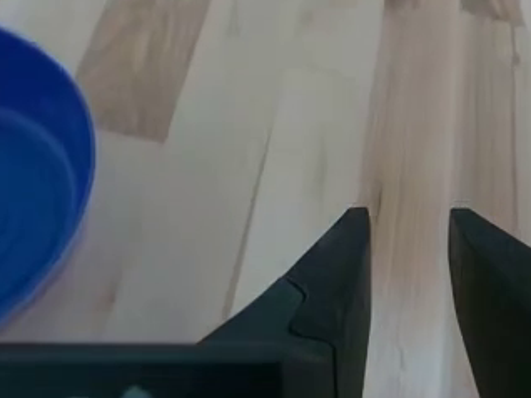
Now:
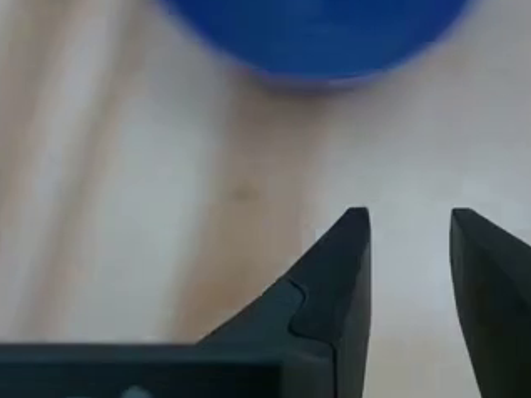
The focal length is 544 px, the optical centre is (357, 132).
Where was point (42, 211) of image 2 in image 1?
out of view
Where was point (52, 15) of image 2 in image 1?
out of view
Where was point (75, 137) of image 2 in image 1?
out of view
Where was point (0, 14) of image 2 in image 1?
out of view
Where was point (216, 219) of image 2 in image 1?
out of view
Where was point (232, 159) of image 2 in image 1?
out of view
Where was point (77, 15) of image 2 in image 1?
out of view
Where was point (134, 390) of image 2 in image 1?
on the gripper
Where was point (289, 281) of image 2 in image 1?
on the gripper
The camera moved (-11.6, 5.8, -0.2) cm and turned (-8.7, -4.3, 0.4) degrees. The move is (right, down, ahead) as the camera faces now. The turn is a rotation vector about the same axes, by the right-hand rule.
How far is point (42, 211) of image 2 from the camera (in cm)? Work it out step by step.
Match in image 1: out of view, so can't triangulate
Depth by eye ≈ 17.2 cm
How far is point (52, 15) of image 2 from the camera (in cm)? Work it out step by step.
Match in image 1: out of view, so can't triangulate
Depth by eye ≈ 19.4 cm
